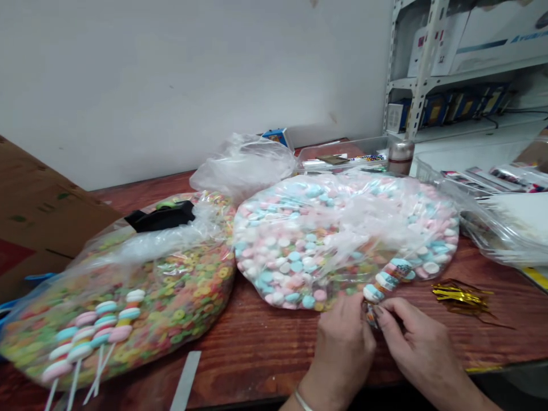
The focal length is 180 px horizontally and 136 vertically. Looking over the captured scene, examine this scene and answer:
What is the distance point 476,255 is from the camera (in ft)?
0.99

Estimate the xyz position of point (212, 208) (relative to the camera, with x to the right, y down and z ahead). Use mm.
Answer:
(-154, 9, 508)

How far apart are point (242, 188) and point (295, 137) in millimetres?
691

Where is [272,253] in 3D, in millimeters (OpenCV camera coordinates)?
(0, 142, 409)

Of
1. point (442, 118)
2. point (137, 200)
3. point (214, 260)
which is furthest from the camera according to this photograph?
point (137, 200)

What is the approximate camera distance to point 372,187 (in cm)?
42.8

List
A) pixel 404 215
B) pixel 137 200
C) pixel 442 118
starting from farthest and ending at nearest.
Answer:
pixel 137 200, pixel 442 118, pixel 404 215

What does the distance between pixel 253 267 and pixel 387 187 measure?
1.279 ft

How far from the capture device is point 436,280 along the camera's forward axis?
11.57 inches

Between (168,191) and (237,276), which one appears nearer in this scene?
(237,276)

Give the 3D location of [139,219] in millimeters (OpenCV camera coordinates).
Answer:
(-330, 46, 525)

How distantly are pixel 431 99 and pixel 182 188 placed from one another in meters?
1.40

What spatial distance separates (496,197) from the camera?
352 mm

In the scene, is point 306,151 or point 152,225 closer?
point 152,225

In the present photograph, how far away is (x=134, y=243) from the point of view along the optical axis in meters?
0.47

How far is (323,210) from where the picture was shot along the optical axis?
45.1 centimetres

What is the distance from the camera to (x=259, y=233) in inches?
17.31

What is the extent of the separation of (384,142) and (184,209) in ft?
2.64

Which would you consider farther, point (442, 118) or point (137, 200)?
point (137, 200)

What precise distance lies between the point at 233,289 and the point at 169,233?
0.23 metres

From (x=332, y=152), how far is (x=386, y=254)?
0.71m

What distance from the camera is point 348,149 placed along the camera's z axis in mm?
817

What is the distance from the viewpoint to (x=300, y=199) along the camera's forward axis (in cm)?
44.6
